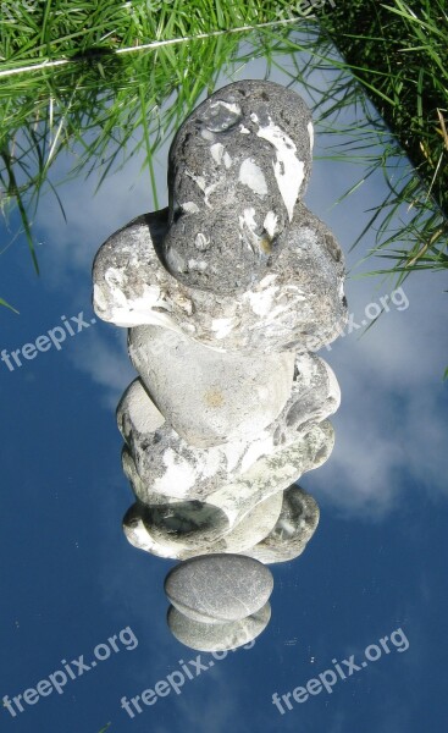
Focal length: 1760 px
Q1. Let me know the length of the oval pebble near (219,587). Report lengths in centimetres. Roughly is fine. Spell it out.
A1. eight centimetres

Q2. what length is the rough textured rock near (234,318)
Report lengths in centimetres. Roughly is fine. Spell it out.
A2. seventeen centimetres

